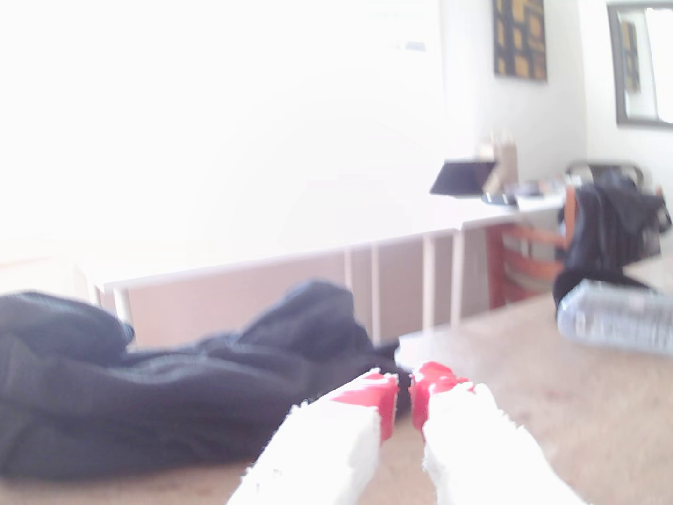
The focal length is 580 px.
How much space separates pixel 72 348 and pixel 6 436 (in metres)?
0.104

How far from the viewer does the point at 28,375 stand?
0.376m

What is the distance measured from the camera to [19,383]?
372mm

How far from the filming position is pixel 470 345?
68.2 centimetres

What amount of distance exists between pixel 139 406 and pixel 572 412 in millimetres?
395

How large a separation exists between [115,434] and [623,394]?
491 mm

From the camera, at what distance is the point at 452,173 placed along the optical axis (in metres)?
2.186

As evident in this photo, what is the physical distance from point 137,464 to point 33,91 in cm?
151.4

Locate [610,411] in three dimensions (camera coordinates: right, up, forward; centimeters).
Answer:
(26.9, -15.7, 49.5)

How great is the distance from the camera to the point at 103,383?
0.398 metres

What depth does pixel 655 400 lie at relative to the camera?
0.498m

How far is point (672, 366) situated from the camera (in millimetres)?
565

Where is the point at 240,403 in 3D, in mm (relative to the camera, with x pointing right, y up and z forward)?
(-75, -117, 433)

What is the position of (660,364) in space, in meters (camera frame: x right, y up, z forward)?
(0.383, -0.133, 0.577)

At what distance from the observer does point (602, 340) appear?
63.8 centimetres

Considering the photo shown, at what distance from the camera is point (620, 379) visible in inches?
21.95

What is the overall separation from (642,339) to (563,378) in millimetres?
126
